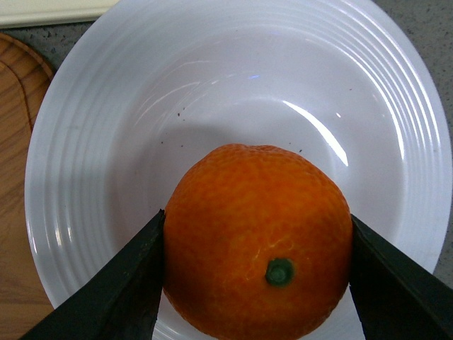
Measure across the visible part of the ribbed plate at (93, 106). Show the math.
True span ≈ 20.1 cm
Edge pixels: (27, 159), (446, 120)
Span in pixels = √((446 − 27)² + (159 − 120)²) = 421 px
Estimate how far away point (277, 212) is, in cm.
7.8
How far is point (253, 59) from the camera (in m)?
0.146
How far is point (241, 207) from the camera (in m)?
0.079
